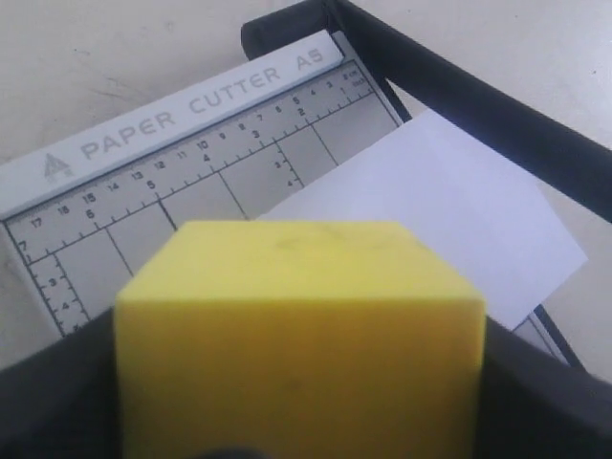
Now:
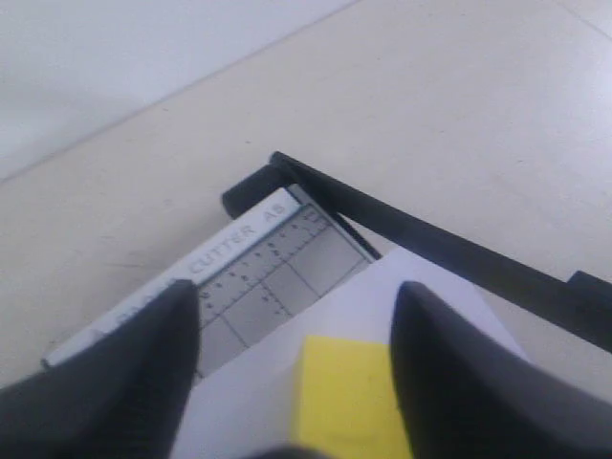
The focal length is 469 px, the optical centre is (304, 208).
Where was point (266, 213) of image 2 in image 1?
[299, 58]
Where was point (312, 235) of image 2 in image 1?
[348, 100]
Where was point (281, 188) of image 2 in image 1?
[324, 31]
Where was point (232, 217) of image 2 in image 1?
[250, 57]
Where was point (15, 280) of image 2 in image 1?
out of view
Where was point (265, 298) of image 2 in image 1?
[277, 164]
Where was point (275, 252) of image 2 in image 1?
[300, 111]
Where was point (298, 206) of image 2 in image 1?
[340, 58]
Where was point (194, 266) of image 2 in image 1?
[196, 103]
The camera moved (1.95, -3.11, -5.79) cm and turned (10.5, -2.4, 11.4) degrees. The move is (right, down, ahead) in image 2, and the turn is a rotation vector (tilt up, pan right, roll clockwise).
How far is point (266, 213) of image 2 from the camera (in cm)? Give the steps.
Same point in image 1: (299, 58)
Lens distortion: small
Corrected for the turn = (299, 58) rotated by (-10.5, 2.4, -11.4) degrees = (298, 150)
Disparity in y = 150 - 213 = -63 px
Pixels from centre = 150 - 208 = -58 px
Depth = (focal length × move down - pixels from centre × move ahead) / disparity = (469 × (-3.11) - (-58) × (-5.79)) / (-63) = (-1458.59 - 335.82) / (-63) = -1794.41 / (-63) = 28.5 cm
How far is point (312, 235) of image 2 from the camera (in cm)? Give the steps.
Same point in image 1: (348, 100)
Lens distortion: small
Corrected for the turn = (348, 100) rotated by (-10.5, 2.4, -11.4) degrees = (353, 179)
Disparity in y = 179 - 235 = -56 px
Pixels from centre = 179 - 208 = -29 px
Depth = (focal length × move down - pixels from centre × move ahead) / disparity = (469 × (-3.11) - (-29) × (-5.79)) / (-56) = (-1458.59 - 167.91) / (-56) = -1626.5 / (-56) = 29.0 cm
